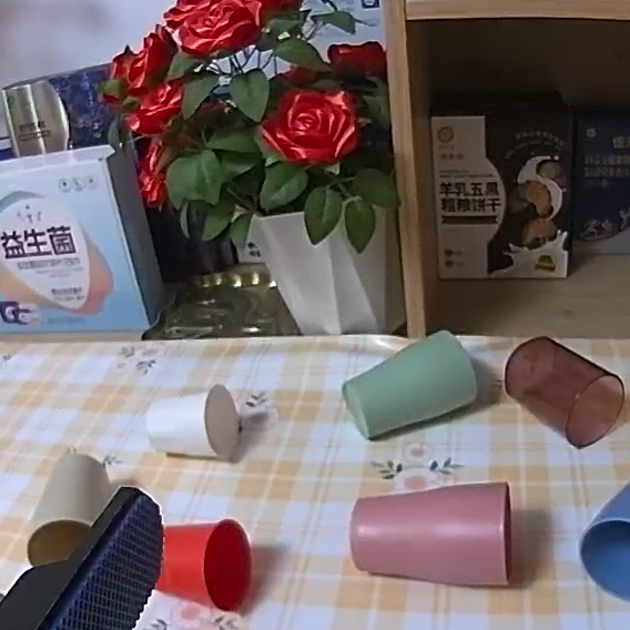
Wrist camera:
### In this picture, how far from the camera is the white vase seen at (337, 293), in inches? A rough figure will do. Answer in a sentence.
The estimated depth of the white vase seen at (337, 293) from the camera is 28 in.

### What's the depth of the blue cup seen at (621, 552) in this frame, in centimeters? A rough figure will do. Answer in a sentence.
The z-distance from the camera to the blue cup seen at (621, 552) is 45 cm.

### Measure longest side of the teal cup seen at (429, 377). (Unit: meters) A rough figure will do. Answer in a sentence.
The overall length of the teal cup seen at (429, 377) works out to 0.11 m.

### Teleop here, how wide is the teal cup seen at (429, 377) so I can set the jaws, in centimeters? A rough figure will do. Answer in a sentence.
The breadth of the teal cup seen at (429, 377) is about 6 cm.

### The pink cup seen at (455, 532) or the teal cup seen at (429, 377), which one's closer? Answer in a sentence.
Measured from the camera, the closer of the teal cup seen at (429, 377) and the pink cup seen at (455, 532) is the pink cup.

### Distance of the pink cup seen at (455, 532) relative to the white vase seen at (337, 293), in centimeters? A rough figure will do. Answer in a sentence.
The straight-line distance between the white vase seen at (337, 293) and the pink cup seen at (455, 532) is 34 cm.

